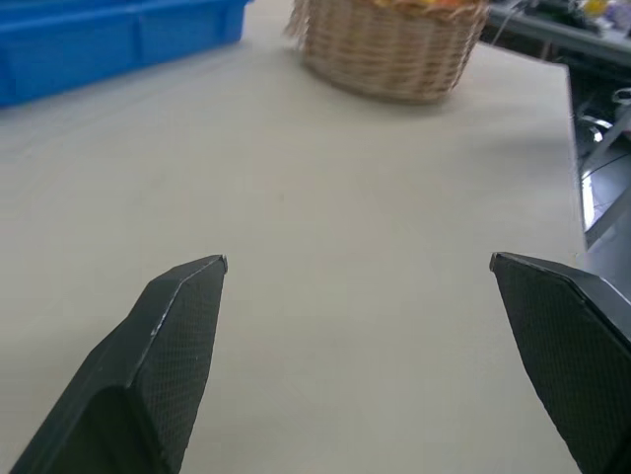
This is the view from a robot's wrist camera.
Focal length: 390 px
the depth at point (x=355, y=30)? A rough figure will do. Use a full sentence. Point (x=355, y=30) sits 38 cm from the camera.
Point (x=126, y=335) and point (x=322, y=59): which of them is farther from the lens? Use a full sentence. Of the two, point (x=126, y=335) and point (x=322, y=59), the farther is point (x=322, y=59).
If I'm looking through this camera, how far away is point (x=569, y=311)? A rough figure will do. Use a full sentence. The z-distance from the camera to point (x=569, y=311) is 7 cm.
Need depth of point (x=171, y=314) from the camera. A rough figure will do. Use a full sentence. The depth of point (x=171, y=314) is 7 cm.
how far away is point (x=606, y=447) from the camera in this shot
A rough figure will do. Use a full sentence. From where the picture was taken, point (x=606, y=447) is about 6 cm away.
Please report the distance between the lens and point (x=604, y=409). A rough figure will do. Use a full sentence. In camera coordinates, point (x=604, y=409) has a depth of 6 cm.
